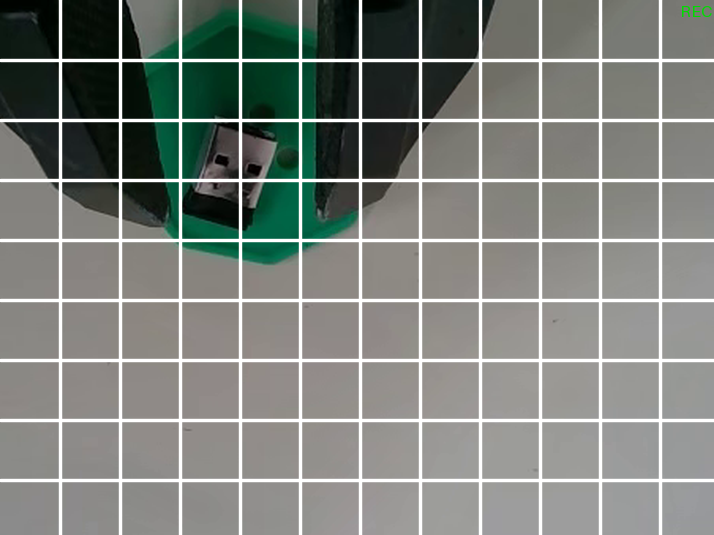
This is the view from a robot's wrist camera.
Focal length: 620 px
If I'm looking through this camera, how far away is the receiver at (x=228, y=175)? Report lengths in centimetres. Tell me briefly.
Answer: It's 11.6 centimetres away.
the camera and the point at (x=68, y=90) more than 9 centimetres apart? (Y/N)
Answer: N
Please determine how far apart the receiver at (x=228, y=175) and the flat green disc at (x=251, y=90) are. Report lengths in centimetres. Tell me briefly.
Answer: About 1.6 centimetres apart.
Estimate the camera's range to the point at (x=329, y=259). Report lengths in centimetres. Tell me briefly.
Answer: About 14.5 centimetres.
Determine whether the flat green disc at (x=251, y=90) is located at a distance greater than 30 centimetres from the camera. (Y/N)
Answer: N
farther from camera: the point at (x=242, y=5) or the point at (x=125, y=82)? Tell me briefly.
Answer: That's the point at (x=242, y=5).
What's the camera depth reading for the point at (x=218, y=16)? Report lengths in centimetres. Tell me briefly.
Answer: I'd say 10.5 centimetres.
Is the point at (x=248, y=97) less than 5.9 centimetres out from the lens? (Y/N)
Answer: N
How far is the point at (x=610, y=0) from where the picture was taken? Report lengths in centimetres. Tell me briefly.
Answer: Roughly 12.1 centimetres from the viewpoint.
